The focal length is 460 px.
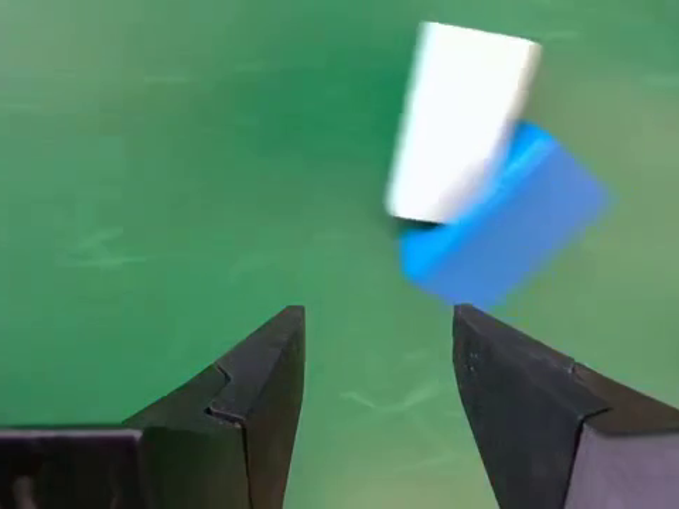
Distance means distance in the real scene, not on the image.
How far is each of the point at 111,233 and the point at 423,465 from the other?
190 millimetres

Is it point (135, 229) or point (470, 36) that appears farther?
point (135, 229)

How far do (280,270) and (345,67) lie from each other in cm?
8.3

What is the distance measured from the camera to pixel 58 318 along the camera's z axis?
206mm

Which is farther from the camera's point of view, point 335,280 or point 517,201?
point 335,280

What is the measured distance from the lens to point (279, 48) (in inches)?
5.87

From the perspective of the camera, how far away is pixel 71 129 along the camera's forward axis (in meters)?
0.166

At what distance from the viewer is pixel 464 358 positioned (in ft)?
0.315

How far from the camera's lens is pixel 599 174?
169 millimetres

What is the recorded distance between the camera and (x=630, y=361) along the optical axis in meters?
0.206

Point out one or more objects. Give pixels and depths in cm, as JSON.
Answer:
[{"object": "small blue rectangular block", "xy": [505, 219], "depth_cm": 15.2}, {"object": "pale mint block", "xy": [463, 120], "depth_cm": 15.1}]

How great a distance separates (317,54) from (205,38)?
37 mm

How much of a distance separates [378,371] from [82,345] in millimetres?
137

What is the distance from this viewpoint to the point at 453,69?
0.145 m

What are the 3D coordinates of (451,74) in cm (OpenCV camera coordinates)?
(3.6, -5.8, 14.6)

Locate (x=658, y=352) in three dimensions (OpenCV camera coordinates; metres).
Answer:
(0.144, 0.044, 0.204)

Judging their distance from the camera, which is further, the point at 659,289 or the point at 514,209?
the point at 659,289

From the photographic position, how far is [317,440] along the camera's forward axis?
0.776ft
